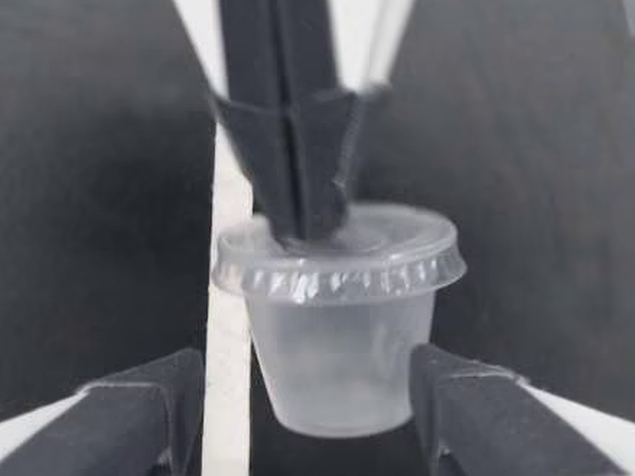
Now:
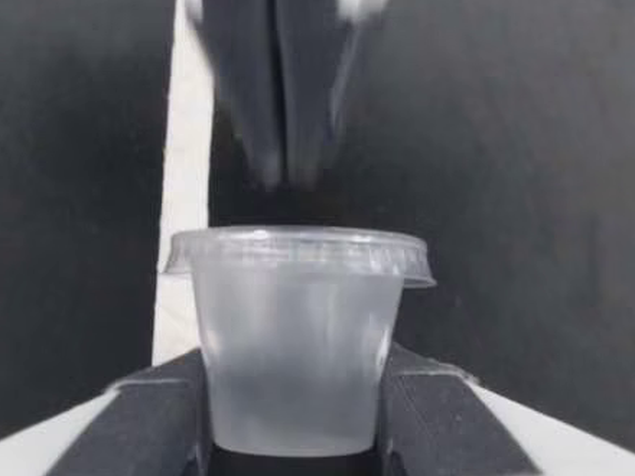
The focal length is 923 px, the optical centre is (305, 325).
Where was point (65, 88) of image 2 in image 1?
[122, 136]
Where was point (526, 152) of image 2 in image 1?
[537, 180]
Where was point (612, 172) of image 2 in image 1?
[617, 196]
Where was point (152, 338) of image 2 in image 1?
[205, 351]
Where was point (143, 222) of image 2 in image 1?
[194, 250]
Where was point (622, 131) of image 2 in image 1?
[624, 161]
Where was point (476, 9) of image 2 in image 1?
[487, 58]
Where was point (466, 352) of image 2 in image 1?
[492, 358]
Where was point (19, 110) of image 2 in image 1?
[81, 155]
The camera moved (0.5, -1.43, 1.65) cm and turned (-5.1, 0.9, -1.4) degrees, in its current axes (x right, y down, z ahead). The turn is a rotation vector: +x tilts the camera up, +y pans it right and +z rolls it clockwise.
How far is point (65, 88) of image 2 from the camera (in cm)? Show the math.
Same point in image 1: (122, 136)
Lens distortion: small
Corrected for the turn = (122, 136) rotated by (5.1, -0.9, 1.4) degrees = (108, 43)
Parallax in y = 43 - 88 = -45 px
Pixels from centre = 43 - 325 = -282 px
Depth = (focal length * move down - pixels from centre * move ahead) / parallax = (923 * (-1.43) - (-282) * 1.65) / (-45) = (-1319.89 - (-465.3)) / (-45) = -854.59 / (-45) = 19.0 cm
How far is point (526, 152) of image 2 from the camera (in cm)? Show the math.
Same point in image 1: (537, 180)
Lens distortion: small
Corrected for the turn = (537, 180) rotated by (5.1, -0.9, 1.4) degrees = (530, 101)
Parallax in y = 101 - 152 = -51 px
Pixels from centre = 101 - 325 = -224 px
Depth = (focal length * move down - pixels from centre * move ahead) / parallax = (923 * (-1.43) - (-224) * 1.65) / (-51) = (-1319.89 - (-369.6)) / (-51) = -950.29 / (-51) = 18.6 cm
